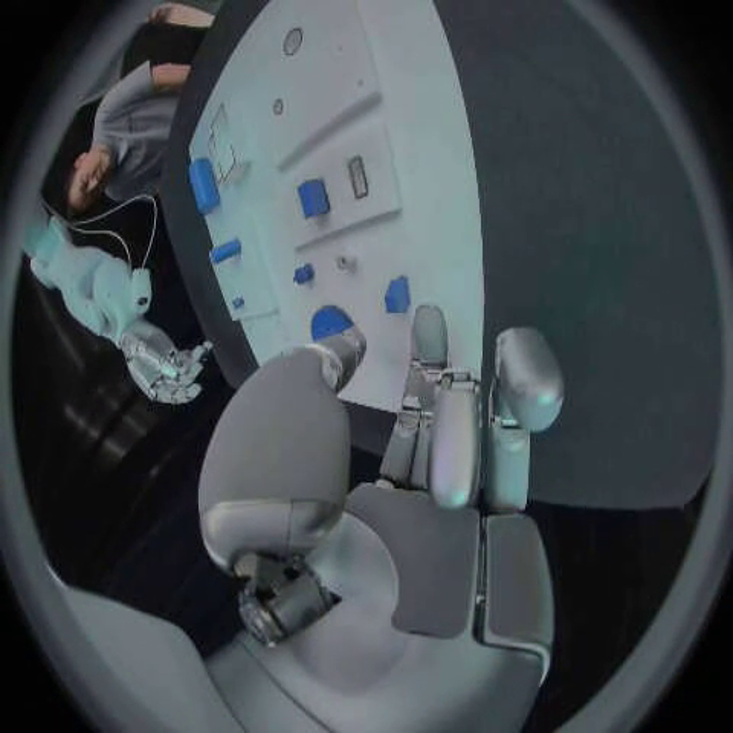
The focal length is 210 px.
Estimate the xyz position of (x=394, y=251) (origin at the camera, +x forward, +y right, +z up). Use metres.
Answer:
(0.148, 0.020, 0.071)

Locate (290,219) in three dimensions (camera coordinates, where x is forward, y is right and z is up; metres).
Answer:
(0.173, -0.075, 0.116)

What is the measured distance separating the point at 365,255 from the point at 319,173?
0.222 ft

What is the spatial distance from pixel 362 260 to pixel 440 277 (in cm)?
6.5

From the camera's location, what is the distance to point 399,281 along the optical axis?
149 mm

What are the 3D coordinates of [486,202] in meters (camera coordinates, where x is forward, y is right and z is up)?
(0.103, 0.076, 0.085)

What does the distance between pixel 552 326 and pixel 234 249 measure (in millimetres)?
328

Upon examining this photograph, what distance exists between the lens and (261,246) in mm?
213

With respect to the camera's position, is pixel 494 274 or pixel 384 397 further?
pixel 384 397

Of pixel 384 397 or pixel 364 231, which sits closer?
pixel 364 231

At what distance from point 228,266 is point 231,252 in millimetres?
66

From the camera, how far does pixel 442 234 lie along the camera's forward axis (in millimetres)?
125

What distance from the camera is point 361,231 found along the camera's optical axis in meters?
0.15

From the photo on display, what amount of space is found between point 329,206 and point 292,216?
51 millimetres

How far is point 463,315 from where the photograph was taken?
0.14m

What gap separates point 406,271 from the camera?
15.1 cm

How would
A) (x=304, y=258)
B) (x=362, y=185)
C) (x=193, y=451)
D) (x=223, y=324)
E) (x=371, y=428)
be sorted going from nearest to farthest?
(x=362, y=185) → (x=304, y=258) → (x=371, y=428) → (x=223, y=324) → (x=193, y=451)

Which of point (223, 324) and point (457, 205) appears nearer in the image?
point (457, 205)

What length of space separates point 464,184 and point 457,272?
0.163 feet

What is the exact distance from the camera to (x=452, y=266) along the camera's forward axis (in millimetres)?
132

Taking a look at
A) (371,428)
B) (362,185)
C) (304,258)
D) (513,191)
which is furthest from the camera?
(371,428)

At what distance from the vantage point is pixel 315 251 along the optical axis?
0.601 ft

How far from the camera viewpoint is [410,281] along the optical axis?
0.505ft
